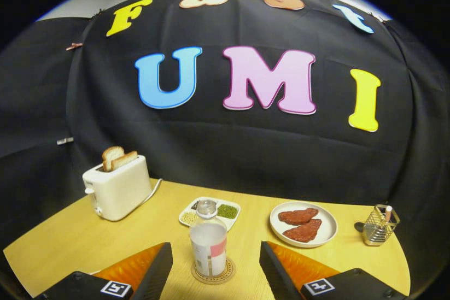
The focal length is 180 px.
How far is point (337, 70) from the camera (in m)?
0.46
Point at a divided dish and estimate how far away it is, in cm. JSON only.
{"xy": [222, 212], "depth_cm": 49.7}
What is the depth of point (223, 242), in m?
0.25
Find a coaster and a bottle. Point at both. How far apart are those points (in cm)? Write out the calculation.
Coaster: at (214, 275), depth: about 29.4 cm
Bottle: at (208, 245), depth: about 24.0 cm
Offset in the image plane: about 10.7 cm
Depth offset = 29.4 - 24.0 = 5.4 cm
Straight-line distance = sqrt(offset in the image plane^2 + depth offset^2) = sqrt(10.7^2 + 5.4^2) = 12.0 cm
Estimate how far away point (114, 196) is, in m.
0.46
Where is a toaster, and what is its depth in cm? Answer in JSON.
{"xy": [118, 188], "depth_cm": 47.6}
